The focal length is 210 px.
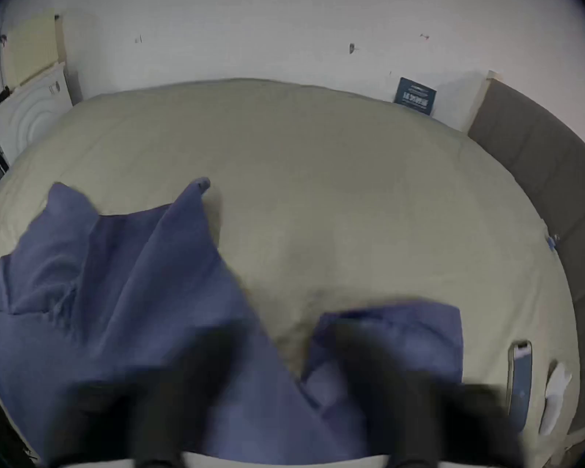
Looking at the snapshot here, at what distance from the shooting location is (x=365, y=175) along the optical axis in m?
0.289

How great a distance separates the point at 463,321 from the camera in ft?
0.539

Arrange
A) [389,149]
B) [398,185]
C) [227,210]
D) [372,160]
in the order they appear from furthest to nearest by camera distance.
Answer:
1. [389,149]
2. [372,160]
3. [398,185]
4. [227,210]

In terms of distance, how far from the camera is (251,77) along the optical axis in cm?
68.3

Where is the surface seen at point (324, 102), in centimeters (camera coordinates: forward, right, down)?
(50.6, 9.0, -36.9)

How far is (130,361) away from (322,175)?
11.80 inches

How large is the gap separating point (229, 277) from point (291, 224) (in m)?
0.086

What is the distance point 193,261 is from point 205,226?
0.037m

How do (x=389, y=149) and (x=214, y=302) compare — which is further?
(x=389, y=149)

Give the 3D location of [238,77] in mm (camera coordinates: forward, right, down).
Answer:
(681, -219, -642)

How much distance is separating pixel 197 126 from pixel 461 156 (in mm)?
636

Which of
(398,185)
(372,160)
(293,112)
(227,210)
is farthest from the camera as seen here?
(293,112)

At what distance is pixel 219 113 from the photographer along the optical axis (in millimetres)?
391

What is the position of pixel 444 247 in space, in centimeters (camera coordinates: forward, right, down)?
(22.1, 19.5, 1.8)

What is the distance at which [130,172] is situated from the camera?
0.246 meters

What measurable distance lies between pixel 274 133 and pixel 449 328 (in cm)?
38.0

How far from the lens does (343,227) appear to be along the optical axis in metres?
0.224

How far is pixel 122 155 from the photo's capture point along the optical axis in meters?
0.272

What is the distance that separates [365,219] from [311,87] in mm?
638

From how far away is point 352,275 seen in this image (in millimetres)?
190

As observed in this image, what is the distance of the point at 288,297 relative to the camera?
17.2 centimetres

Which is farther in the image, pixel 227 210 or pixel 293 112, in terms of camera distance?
pixel 293 112

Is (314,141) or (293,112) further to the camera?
(293,112)
